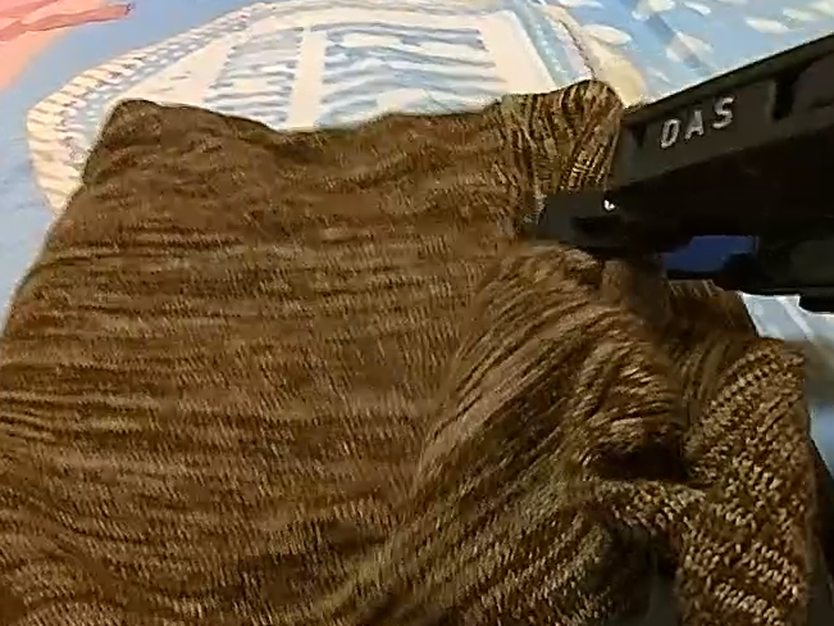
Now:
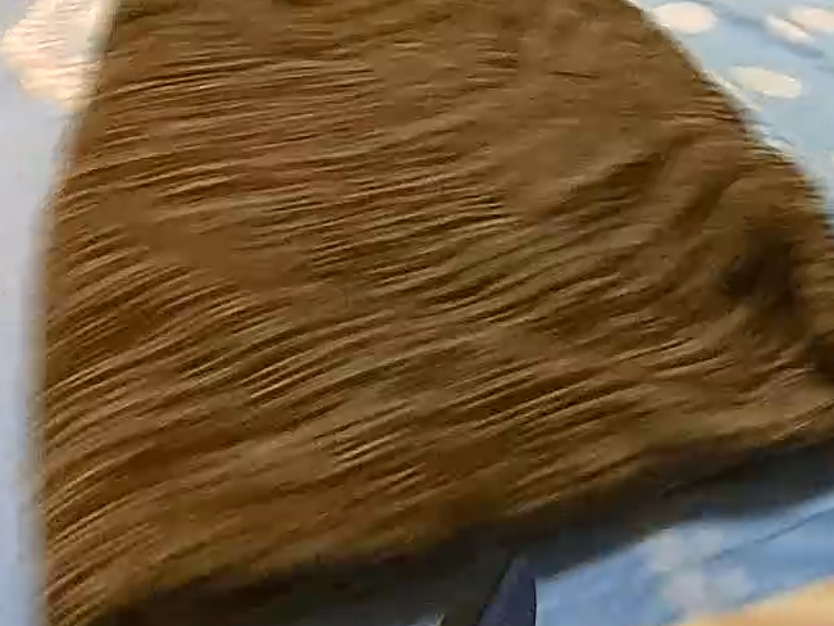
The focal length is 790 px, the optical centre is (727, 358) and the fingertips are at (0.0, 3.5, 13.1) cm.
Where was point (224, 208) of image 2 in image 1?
[126, 470]
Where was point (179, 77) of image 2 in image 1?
[136, 248]
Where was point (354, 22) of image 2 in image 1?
[342, 197]
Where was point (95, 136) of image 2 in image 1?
[26, 315]
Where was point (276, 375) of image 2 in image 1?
out of view
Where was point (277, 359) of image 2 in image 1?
out of view
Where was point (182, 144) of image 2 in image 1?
[109, 354]
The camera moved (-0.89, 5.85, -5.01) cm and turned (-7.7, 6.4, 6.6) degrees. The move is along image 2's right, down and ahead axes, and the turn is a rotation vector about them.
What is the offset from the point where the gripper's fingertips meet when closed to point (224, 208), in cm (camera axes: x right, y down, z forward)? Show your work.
Same point in image 1: (126, 470)
Lens distortion: too large to triangulate
Depth ≈ 16.3 cm
Right of the camera ≈ -12.4 cm
Down from the camera ≈ -3.7 cm
Offset = (right, down, depth) - fingertips = (-12.4, -3.7, 16.3) - (0.0, 3.5, 13.1) = (-12.4, -7.2, 3.2) cm
Is that point where the fingertips would close? no
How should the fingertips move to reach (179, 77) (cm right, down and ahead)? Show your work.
Same point in image 1: (136, 248)
Lens distortion: significant, but it mostly cancels in the depth
Without the rotation = (136, 248) rotated by (7.7, -6.4, -6.6) degrees = (-49, 204)
Disparity in x = -49 - 179 = -228 px
Pixels from centre = -49 - 727 = -776 px
Depth = (focal length · move right - pixels from centre · move ahead) / disparity = (790 · (-0.89) - (-776) · (-5.01)) / (-228) = (-703.1 - 3887.76) / (-228) = -4590.86 / (-228) = 20.1 cm
Right of the camera ≈ -18.0 cm
Down from the camera ≈ -9.2 cm
Offset = (right, down, depth) - fingertips = (-18.0, -9.2, 20.1) - (0.0, 3.5, 13.1) = (-18.0, -12.7, 7.0) cm
Is that point where the fingertips would close? no
